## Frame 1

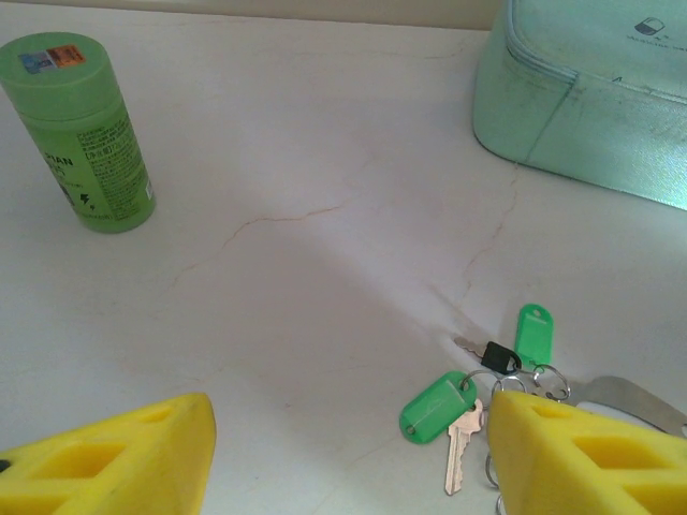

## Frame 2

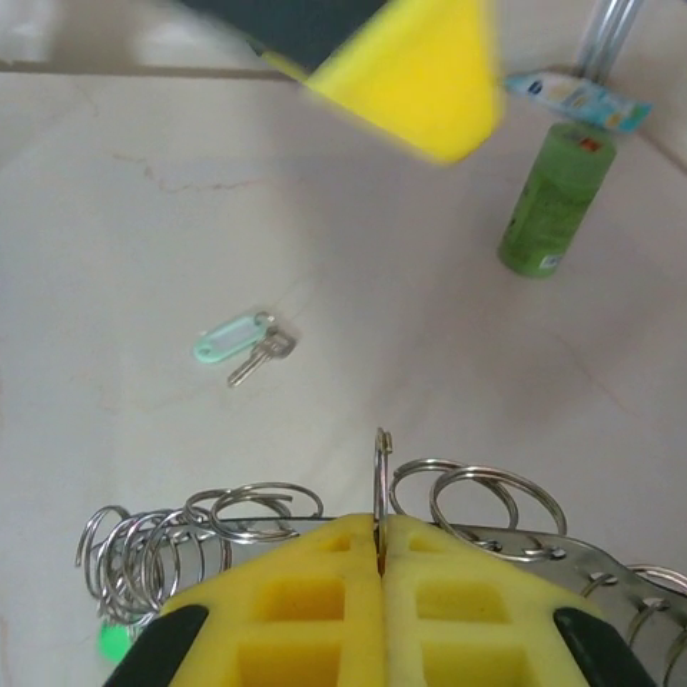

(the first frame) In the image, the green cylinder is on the left.
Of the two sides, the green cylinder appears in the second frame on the right.
